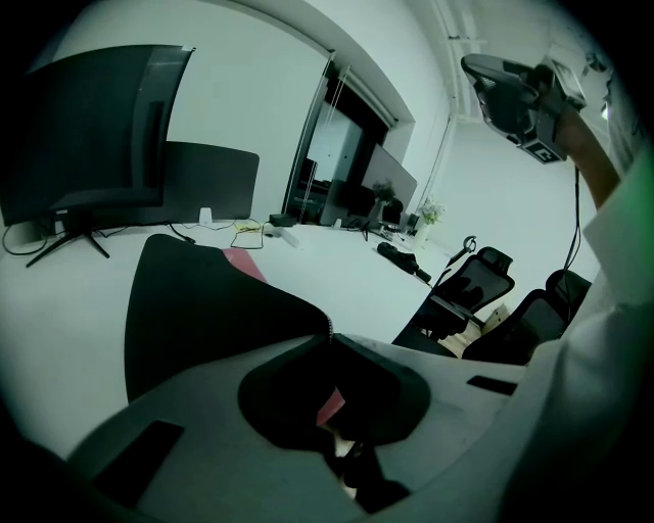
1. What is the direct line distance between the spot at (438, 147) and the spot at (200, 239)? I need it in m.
2.797 m
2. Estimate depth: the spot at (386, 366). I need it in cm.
5.8 cm
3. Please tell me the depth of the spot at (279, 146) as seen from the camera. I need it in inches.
25.6 in
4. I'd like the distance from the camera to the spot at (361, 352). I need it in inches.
2.9 in
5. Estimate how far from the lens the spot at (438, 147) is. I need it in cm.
161.5 cm
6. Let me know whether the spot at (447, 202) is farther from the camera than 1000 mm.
Yes
